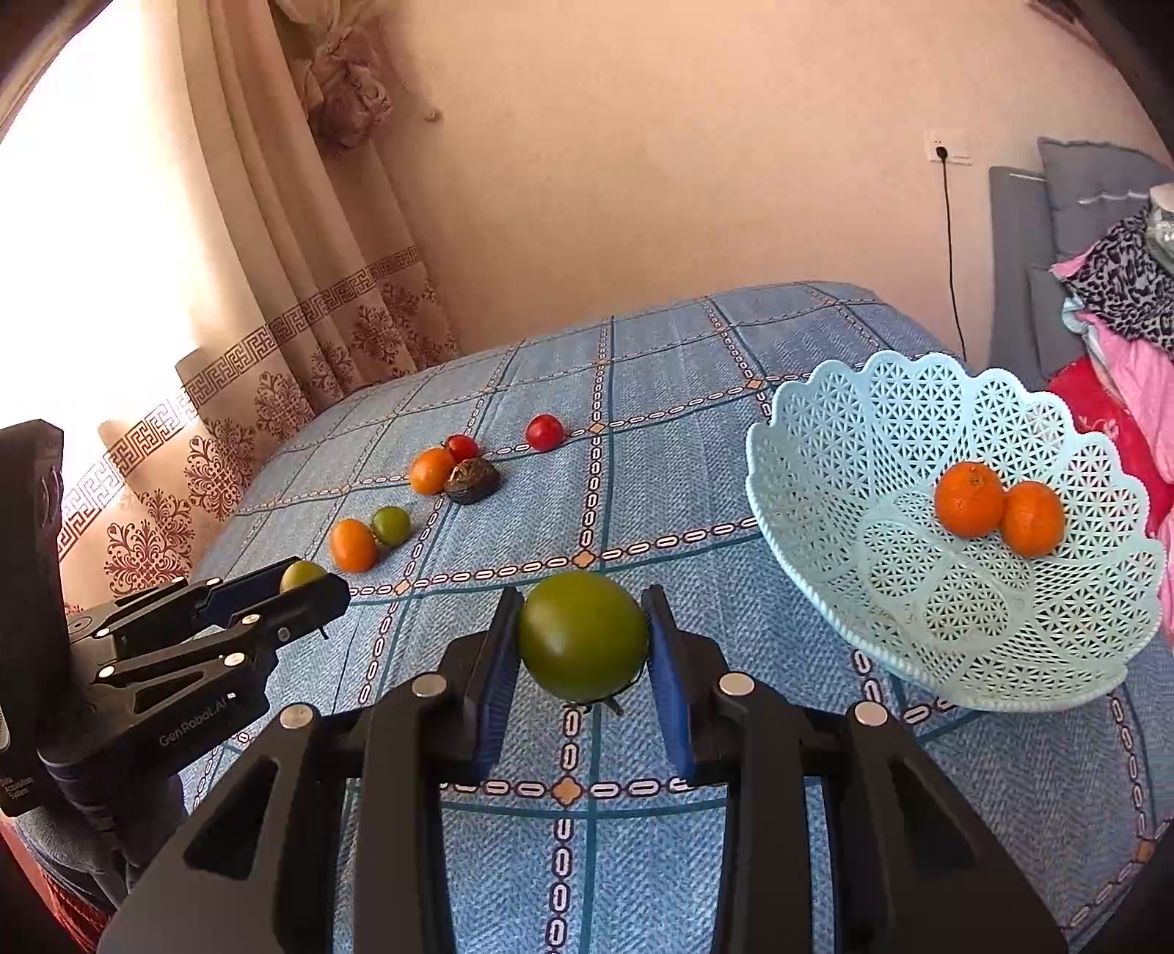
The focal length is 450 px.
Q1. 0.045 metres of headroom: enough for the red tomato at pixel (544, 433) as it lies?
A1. Yes

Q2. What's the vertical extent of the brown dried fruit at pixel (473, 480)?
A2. About 0.022 metres

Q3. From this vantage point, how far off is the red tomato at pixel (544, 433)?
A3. About 0.341 metres

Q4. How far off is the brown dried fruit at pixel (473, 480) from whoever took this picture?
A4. About 0.319 metres

